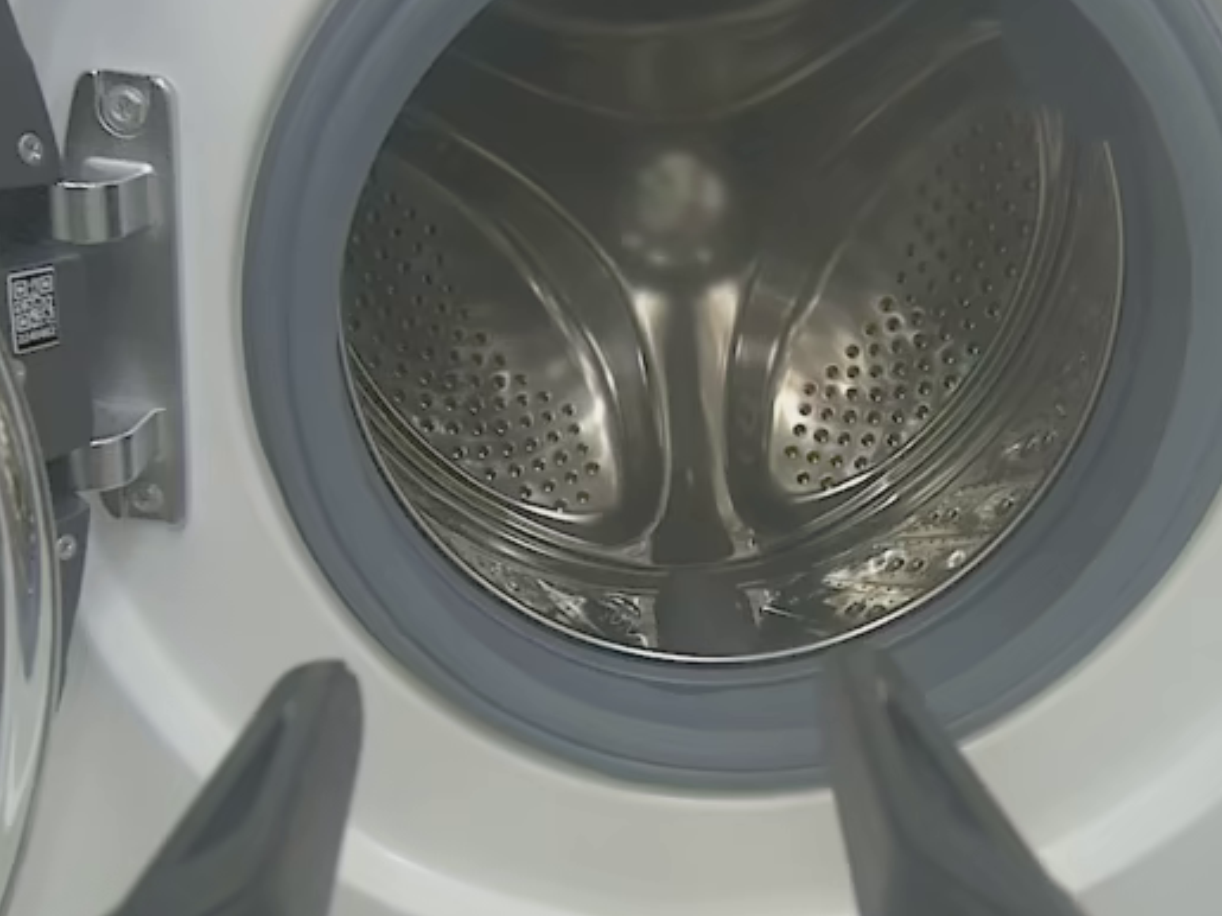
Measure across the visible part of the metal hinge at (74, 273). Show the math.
Real size ≈ 10.9 cm
Edges: (68, 118), (84, 493)
Size in the image = √((84 - 68)² + (493 - 118)²) = 375 px
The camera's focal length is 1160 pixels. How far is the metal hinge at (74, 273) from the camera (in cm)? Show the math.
Depth = focal length × real size / size in the image = 1160 × 10.9 / 375 = 33.7 cm
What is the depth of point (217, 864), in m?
0.080
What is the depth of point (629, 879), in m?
0.466
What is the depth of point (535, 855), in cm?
45.9
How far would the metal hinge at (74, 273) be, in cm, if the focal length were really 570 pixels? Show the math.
Depth = focal length × real size / size in the image = 570 × 10.9 / 375 = 16.6 cm
